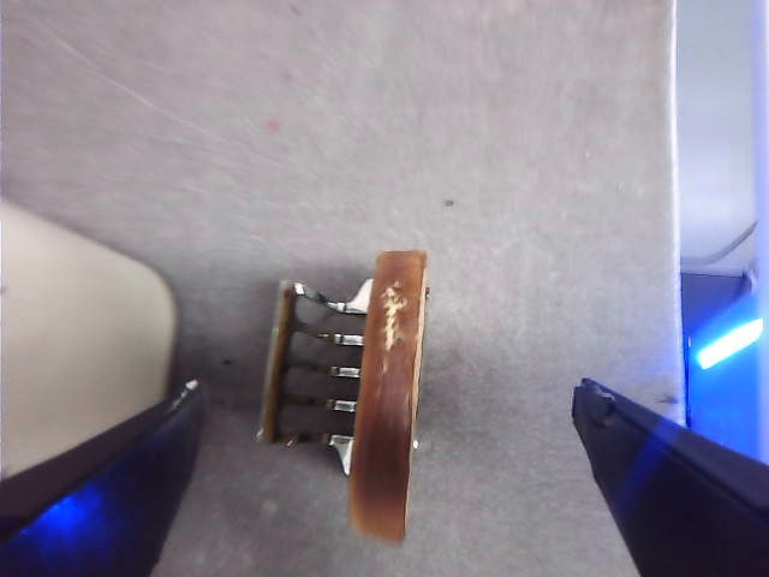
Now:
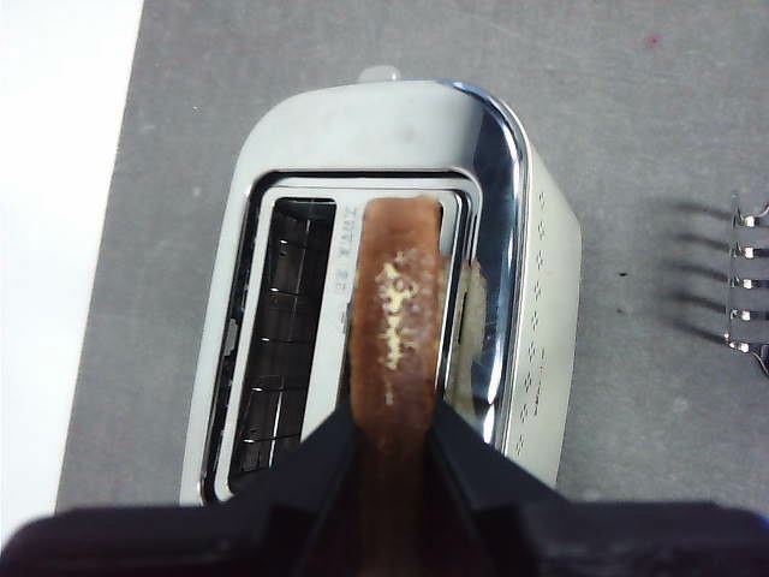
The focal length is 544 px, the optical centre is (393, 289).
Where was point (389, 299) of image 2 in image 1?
moved
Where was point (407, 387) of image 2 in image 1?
moved
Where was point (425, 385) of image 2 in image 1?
moved
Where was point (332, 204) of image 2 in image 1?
out of view
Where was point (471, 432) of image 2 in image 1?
on the gripper
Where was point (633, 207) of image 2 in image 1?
[243, 290]
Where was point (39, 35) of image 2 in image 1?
out of view
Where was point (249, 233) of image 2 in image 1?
out of view
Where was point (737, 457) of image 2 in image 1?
[318, 566]
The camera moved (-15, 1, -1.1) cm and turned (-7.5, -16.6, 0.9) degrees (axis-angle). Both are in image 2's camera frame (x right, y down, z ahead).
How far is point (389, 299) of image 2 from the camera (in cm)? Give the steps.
Same point in image 1: it moved, so can't triangulate
Depth ≈ 10.0 cm
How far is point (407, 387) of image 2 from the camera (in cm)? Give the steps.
Same point in image 1: it moved, so can't triangulate
Depth ≈ 10.0 cm
